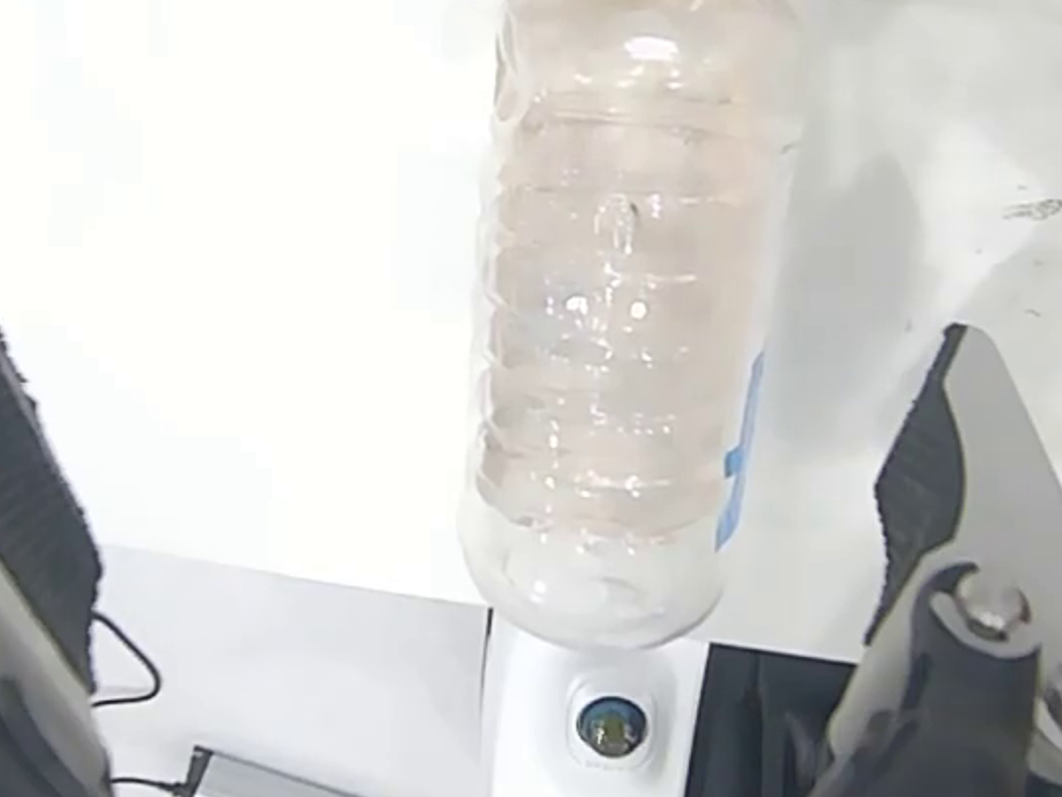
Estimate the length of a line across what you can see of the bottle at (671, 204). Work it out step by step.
Physical size ≈ 5.8 cm
Edges: (489, 187), (781, 215)
Apparent size = √((781 - 489)² + (215 - 187)²) = 293 px
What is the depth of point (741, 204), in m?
0.179
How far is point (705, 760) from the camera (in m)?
0.662
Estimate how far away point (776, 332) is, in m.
0.242
